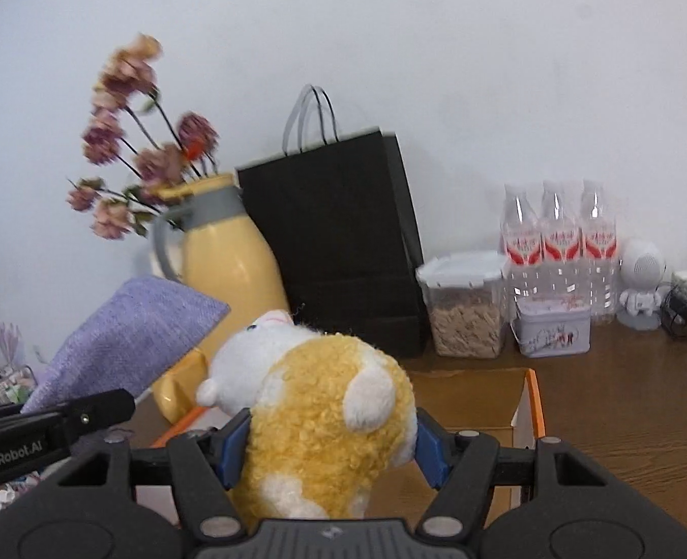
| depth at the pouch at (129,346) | 184 mm. |
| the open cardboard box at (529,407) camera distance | 270 mm. |
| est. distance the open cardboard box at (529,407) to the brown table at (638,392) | 193 mm. |
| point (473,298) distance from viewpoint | 468 mm. |
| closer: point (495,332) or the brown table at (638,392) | The brown table at (638,392). |
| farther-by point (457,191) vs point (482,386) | 236 mm. |
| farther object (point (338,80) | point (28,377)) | Point (28,377). |
